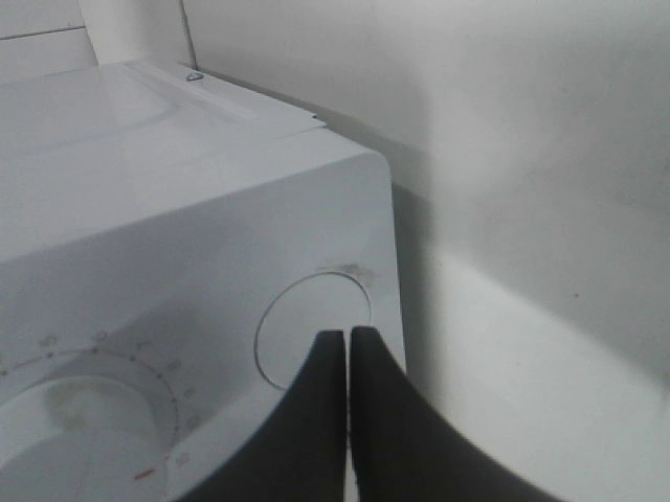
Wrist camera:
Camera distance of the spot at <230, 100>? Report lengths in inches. Approximately 8.8 in.
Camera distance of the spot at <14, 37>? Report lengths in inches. Approximately 28.2 in.
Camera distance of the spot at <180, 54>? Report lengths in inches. Approximately 14.7 in.
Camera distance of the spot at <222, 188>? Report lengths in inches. Approximately 5.0 in.
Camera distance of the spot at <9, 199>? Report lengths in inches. Approximately 5.0 in.
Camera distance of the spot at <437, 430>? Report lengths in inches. Approximately 3.0 in.
